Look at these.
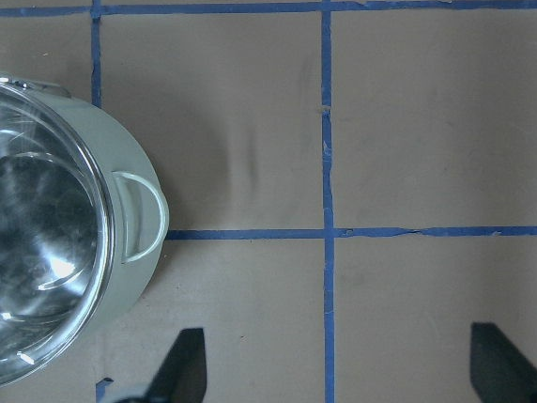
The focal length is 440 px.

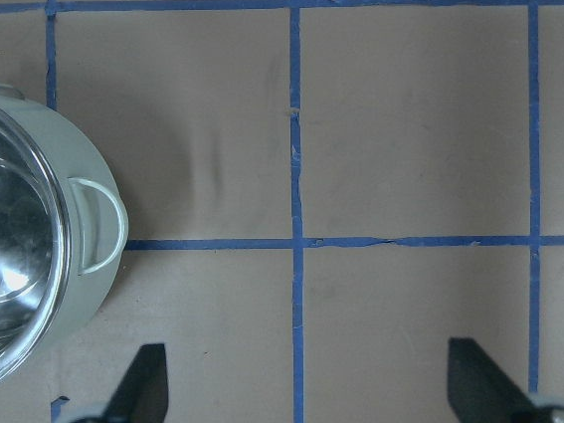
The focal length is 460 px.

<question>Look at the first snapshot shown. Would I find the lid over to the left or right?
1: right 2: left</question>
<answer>2</answer>
